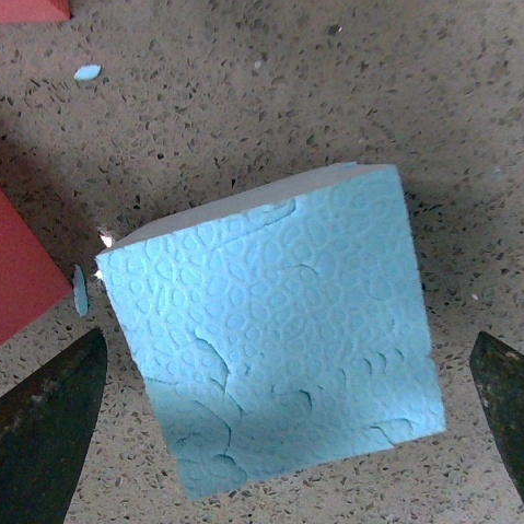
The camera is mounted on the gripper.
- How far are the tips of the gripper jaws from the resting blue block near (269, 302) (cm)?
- 2.2 cm
